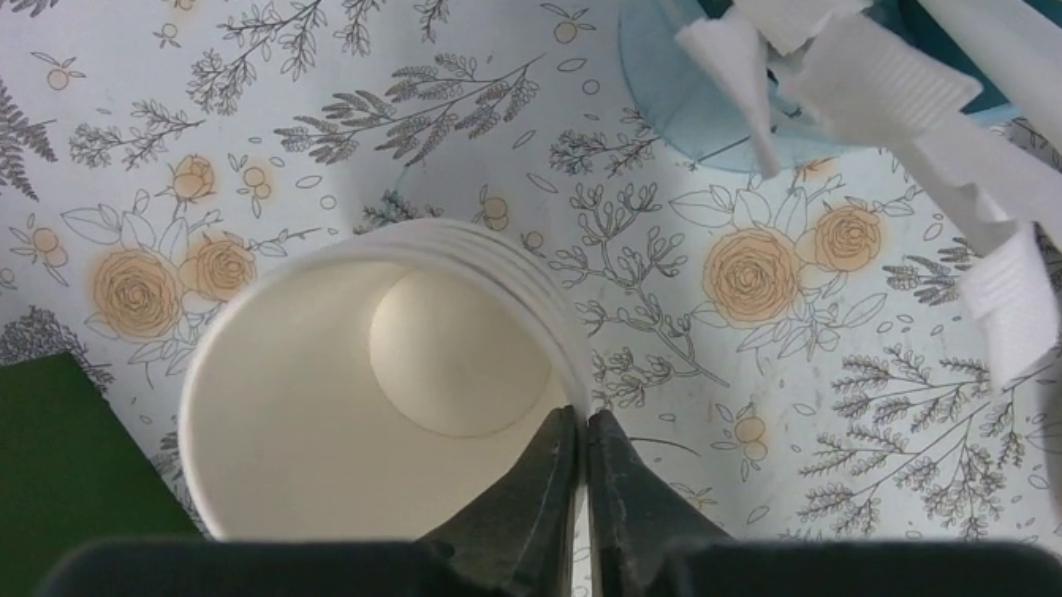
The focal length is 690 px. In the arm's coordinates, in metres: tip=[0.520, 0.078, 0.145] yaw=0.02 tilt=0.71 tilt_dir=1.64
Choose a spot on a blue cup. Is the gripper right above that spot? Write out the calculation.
Blue cup: at (689, 111)
Going straight down, the gripper lands at: (599, 329)
Offset right in the picture ≈ 0.032 m
Offset up in the picture ≈ 0.081 m
Picture right, in the arm's axes = (cos(yaw), sin(yaw)) = (cos(0.02), sin(0.02)) = (1.000, 0.020)
Picture up, in the arm's axes = (-sin(yaw), cos(yaw)) = (-0.020, 1.000)
Move = offset right × picture right + offset up × picture up = 0.032 × (1.000, 0.020) + 0.081 × (-0.020, 1.000) = (0.030, 0.082) m
Target = tip + move = (0.520, 0.078) + (0.030, 0.082) = (0.550, 0.160) m
Distance to move = √(0.030² + 0.082²) = 0.087 m
Lined up (within 0.02 m)? 0.087 ≥ 0.02, so no
